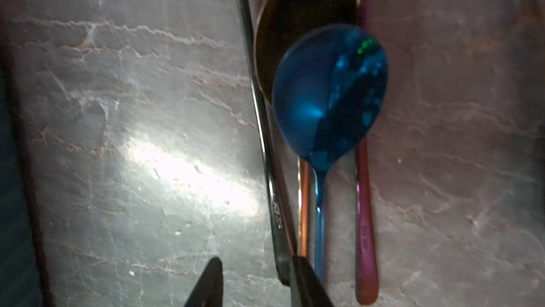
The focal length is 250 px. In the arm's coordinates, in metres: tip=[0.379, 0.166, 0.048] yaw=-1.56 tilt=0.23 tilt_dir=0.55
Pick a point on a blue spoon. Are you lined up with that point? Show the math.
Blue spoon: pixel (329, 91)
Spot straight below the gripper: (265, 215)
Error right in the picture ≈ 0.022 m
Error up in the picture ≈ 0.064 m
Picture right, in the arm's axes = (cos(yaw), sin(yaw)) = (cos(-1.56), sin(-1.56)) = (0.011, -1.000)
Picture up, in the arm's axes = (-sin(yaw), cos(yaw)) = (1.000, 0.011)
Move = error right × picture right + error up × picture up = 0.022 × (0.011, -1.000) + 0.064 × (1.000, 0.011) = (0.064, -0.021) m
Goal = tip + move = (0.379, 0.166) + (0.064, -0.021) = (0.443, 0.145) m
Length of the move = √(0.064² + (-0.021)²) = 0.067 m
Lined up (within 0.02 m)? 0.067 ≥ 0.02, so no
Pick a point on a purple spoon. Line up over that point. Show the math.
Purple spoon: pixel (366, 220)
Spot straight below the gripper: (265, 215)
Error right in the picture ≈ 0.049 m
Error up in the picture ≈ 0.002 m
Picture right, in the arm's axes = (cos(yaw), sin(yaw)) = (cos(-1.56), sin(-1.56)) = (0.011, -1.000)
Picture up, in the arm's axes = (-sin(yaw), cos(yaw)) = (1.000, 0.011)
Move = error right × picture right + error up × picture up = 0.049 × (0.011, -1.000) + 0.002 × (1.000, 0.011) = (0.003, -0.049) m
Goal = tip + move = (0.379, 0.166) + (0.003, -0.049) = (0.382, 0.117) m
Length of the move = √(0.003² + (-0.049)²) = 0.049 m
Lined up before moving (within 0.02 m)? 0.049 ≥ 0.02, so no
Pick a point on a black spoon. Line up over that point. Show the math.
Black spoon: pixel (262, 142)
Spot straight below the gripper: (265, 215)
Error right in the picture ≈ -0.002 m
Error up in the picture ≈ 0.037 m
Picture right, in the arm's axes = (cos(yaw), sin(yaw)) = (cos(-1.56), sin(-1.56)) = (0.011, -1.000)
Picture up, in the arm's axes = (-sin(yaw), cos(yaw)) = (1.000, 0.011)
Move = error right × picture right + error up × picture up = -0.002 × (0.011, -1.000) + 0.037 × (1.000, 0.011) = (0.037, 0.002) m
Goal = tip + move = (0.379, 0.166) + (0.037, 0.002) = (0.416, 0.168) m
Length of the move = √(0.037² + 0.002²) = 0.037 m
Lined up before moving (within 0.02 m)? 0.037 ≥ 0.02, so no
